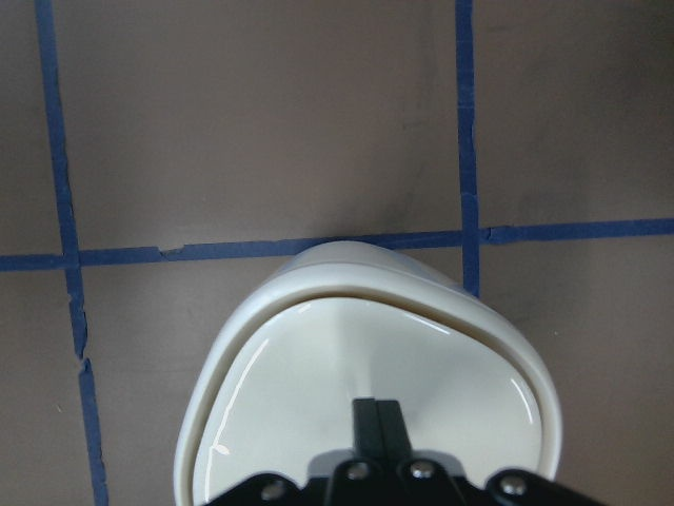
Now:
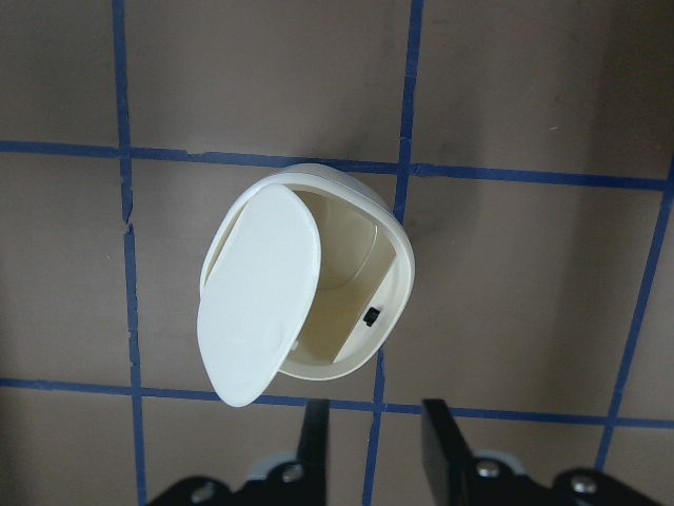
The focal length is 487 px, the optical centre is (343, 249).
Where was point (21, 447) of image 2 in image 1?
out of view
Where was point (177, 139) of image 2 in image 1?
[143, 233]
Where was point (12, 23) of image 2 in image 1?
out of view
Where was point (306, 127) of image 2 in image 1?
[325, 194]
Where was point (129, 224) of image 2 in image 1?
[84, 359]
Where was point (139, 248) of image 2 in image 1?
[102, 392]
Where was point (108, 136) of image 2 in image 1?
[47, 239]
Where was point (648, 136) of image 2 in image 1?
out of view
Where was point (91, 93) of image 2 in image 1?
[19, 182]
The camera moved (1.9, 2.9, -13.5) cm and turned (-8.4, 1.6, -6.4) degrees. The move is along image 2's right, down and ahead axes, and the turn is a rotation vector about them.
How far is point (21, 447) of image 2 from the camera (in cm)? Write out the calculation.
Match in image 1: out of view, so can't triangulate
Depth ≈ 51.8 cm
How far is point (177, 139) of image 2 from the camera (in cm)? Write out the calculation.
Match in image 1: (143, 233)
Lens distortion: small
Without the rotation = (143, 233) rotated by (8.4, -1.6, 6.4) degrees = (130, 136)
Disparity in x = 130 − 177 = -47 px
Pixels from centre = 130 − 343 = -213 px
Depth = (focal length × move right − pixels from centre × move ahead) / disparity = (487 × 1.9 − (-213) × (-13.5)) / (-47) = (925.3 − 2875.5) / (-47) = -1950.2 / (-47) = 41.5 cm
